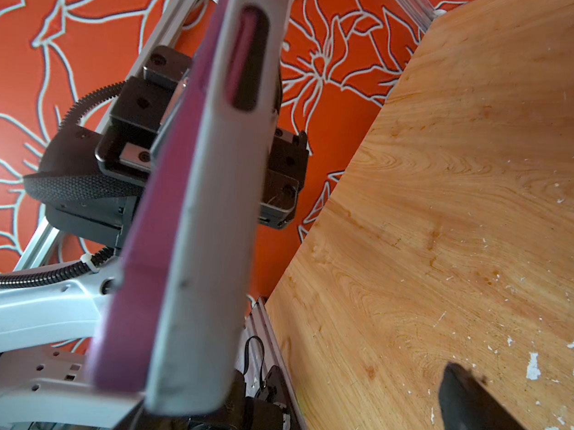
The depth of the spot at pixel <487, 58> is 435 mm.
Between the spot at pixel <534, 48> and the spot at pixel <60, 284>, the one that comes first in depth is the spot at pixel <60, 284>.
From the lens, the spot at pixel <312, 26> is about 639 mm away.
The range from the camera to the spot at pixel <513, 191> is 306 mm.
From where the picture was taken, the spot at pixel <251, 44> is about 53 mm away.
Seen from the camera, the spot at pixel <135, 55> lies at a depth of 574 mm.
